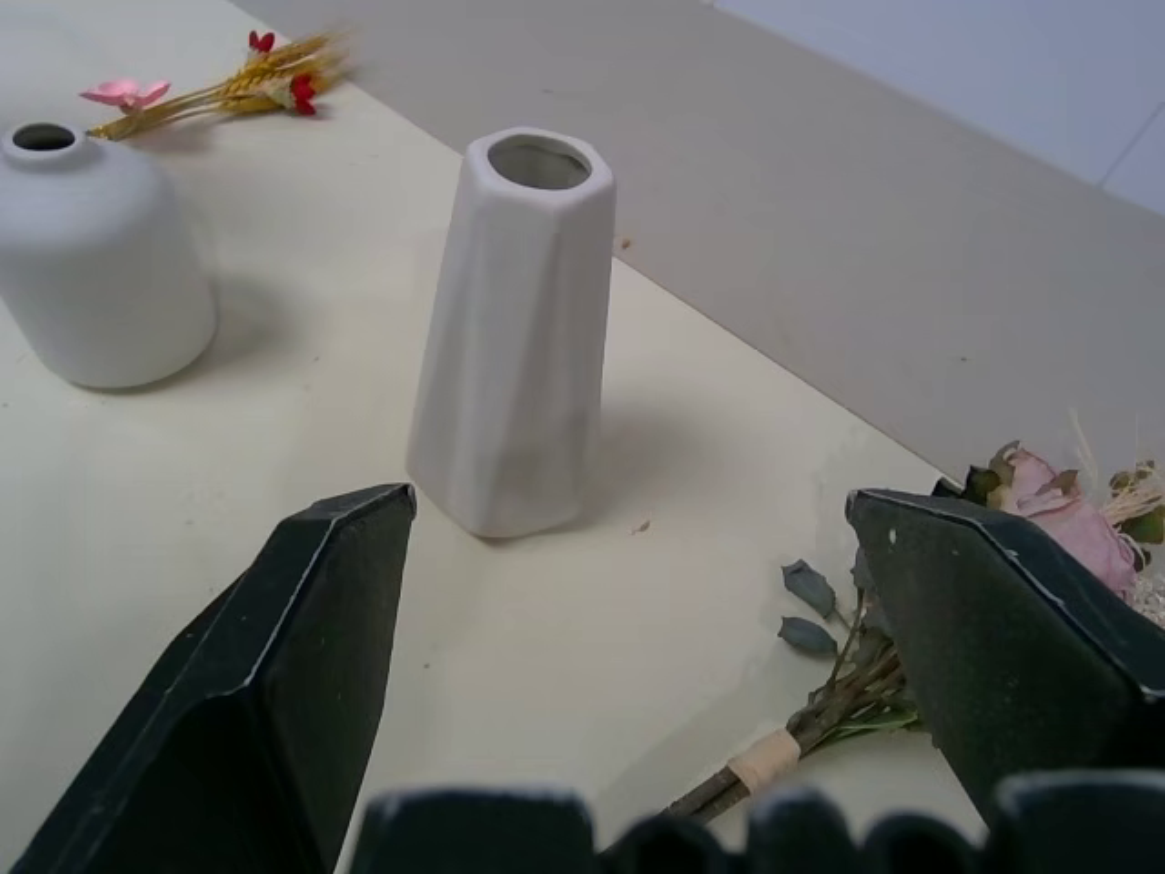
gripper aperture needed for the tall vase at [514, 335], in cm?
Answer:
In reality, the tall vase at [514, 335] is 5.7 cm wide.
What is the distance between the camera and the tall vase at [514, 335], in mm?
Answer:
The camera is separated from the tall vase at [514, 335] by 219 mm.
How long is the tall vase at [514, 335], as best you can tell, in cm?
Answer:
Measured along its longest side, the tall vase at [514, 335] is about 14.3 cm.
